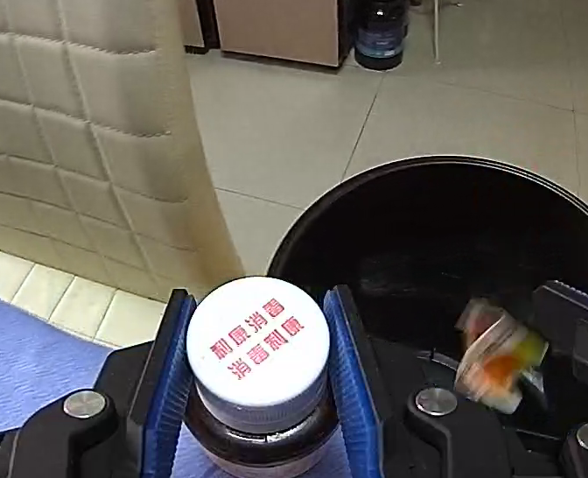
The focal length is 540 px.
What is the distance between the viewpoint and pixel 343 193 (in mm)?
320

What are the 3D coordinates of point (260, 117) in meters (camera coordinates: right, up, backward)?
(-0.090, 0.327, -1.431)

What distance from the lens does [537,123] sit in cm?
137.6

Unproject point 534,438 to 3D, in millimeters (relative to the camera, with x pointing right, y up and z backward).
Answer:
(40, -34, -80)

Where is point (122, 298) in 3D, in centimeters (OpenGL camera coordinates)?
(-18.5, -6.8, -56.7)

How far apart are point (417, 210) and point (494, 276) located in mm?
92

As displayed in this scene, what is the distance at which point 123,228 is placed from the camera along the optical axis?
45.1 centimetres

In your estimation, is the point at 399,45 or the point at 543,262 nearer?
the point at 543,262

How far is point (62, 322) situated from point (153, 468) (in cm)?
53.1

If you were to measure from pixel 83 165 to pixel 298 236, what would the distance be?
20.2cm

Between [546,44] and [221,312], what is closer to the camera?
[221,312]

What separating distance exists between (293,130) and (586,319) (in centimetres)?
130.9

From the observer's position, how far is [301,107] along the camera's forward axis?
4.764 feet

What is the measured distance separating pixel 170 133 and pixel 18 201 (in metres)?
0.246

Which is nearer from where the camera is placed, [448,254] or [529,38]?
[448,254]

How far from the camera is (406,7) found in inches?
59.76

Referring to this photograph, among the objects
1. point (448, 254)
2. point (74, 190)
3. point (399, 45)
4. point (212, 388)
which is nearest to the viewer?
point (212, 388)

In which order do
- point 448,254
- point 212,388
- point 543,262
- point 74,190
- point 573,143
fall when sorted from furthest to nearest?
point 573,143, point 74,190, point 448,254, point 543,262, point 212,388

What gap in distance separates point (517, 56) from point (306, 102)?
741 millimetres

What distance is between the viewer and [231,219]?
1.217 m

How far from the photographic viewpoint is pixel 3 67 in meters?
0.354

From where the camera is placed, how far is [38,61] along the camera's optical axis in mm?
333

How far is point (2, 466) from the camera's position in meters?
0.070
